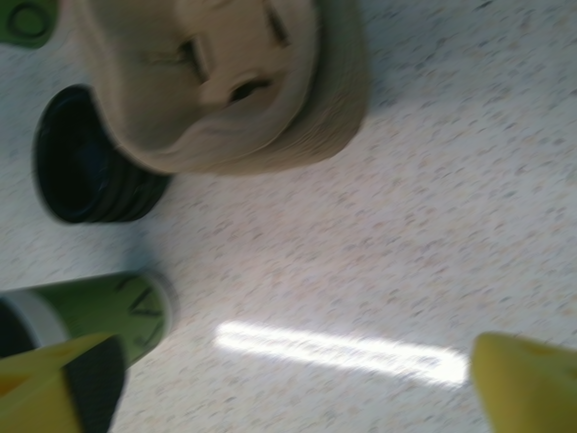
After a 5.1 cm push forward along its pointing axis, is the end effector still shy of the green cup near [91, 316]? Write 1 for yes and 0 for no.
1
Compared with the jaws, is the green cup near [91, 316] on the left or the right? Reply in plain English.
Compared with the jaws, the green cup near [91, 316] is off to the left.
